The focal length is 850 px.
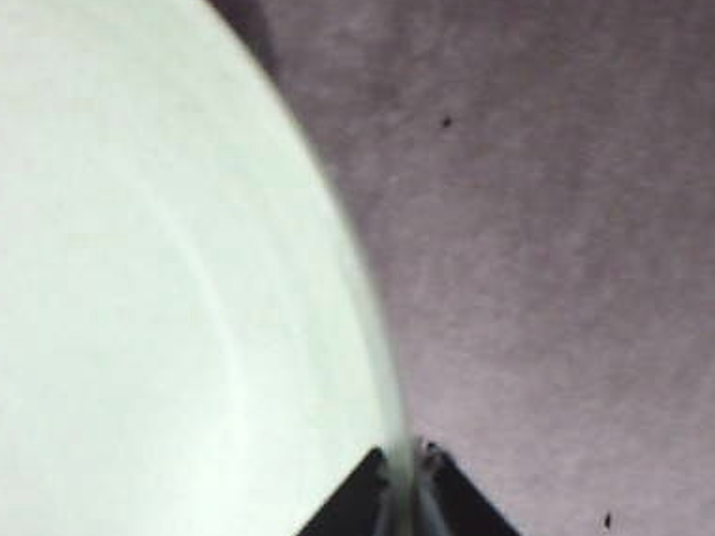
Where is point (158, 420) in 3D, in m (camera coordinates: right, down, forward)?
(-0.041, 0.031, 0.176)

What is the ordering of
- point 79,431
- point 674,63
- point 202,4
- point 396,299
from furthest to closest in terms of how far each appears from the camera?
point 396,299, point 674,63, point 79,431, point 202,4

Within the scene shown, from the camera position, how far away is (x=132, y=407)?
0.584 ft

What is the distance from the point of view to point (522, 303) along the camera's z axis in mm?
326

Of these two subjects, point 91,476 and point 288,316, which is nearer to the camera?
point 288,316

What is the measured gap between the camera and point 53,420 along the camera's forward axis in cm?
18.6

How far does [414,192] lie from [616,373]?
10.7 cm

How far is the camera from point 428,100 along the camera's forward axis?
0.34 metres

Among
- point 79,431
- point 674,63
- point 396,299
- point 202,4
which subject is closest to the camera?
point 202,4

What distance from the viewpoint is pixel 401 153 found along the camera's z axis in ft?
1.14

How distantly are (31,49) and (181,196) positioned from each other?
39mm

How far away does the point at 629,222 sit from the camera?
309 mm

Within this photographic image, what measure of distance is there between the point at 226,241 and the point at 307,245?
17 mm

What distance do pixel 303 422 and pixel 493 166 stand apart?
0.19m

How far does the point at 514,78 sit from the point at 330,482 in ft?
0.70

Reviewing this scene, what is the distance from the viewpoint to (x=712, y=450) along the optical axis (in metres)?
0.30

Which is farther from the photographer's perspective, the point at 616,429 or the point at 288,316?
the point at 616,429

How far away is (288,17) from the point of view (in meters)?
0.37

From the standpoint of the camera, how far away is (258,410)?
0.17 metres

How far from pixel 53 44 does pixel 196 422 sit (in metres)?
0.08

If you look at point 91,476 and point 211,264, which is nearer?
point 211,264

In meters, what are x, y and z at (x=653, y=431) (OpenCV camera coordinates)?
(0.109, 0.061, 0.305)

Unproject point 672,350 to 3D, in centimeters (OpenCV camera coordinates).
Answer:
(11.5, 3.0, 30.3)
